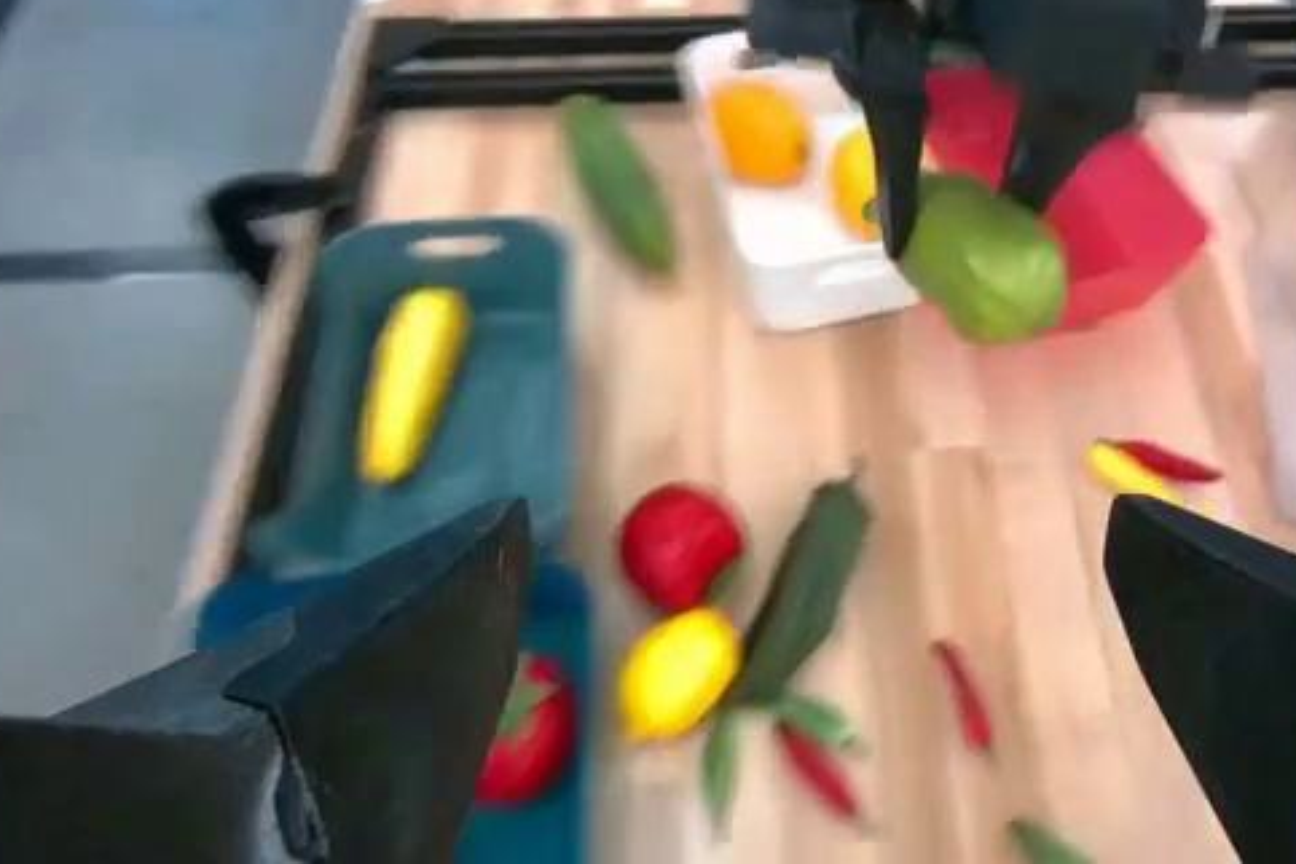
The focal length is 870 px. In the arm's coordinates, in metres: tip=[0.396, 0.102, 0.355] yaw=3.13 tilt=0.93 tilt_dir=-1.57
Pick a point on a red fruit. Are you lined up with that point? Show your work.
Red fruit: pixel (682, 540)
Where the gripper would land if it went straight down: (774, 844)
Offset right in the picture ≈ -0.042 m
Offset up in the picture ≈ 0.127 m
Picture right, in the arm's axes = (cos(yaw), sin(yaw)) = (cos(3.13), sin(3.13)) = (-1.000, 0.012)
Picture up, in the arm's axes = (-sin(yaw), cos(yaw)) = (-0.012, -1.000)
Move = offset right * picture right + offset up * picture up = -0.042 * (-1.000, 0.012) + 0.127 * (-0.012, -1.000) = (0.040, -0.128) m
New position = tip + move = (0.396, 0.102) + (0.040, -0.128) = (0.436, -0.026) m
Length of the move = sqrt(0.040^2 + (-0.128)^2) = 0.134 m
Lined up (within 0.02 m)? 0.134 >= 0.02, so no
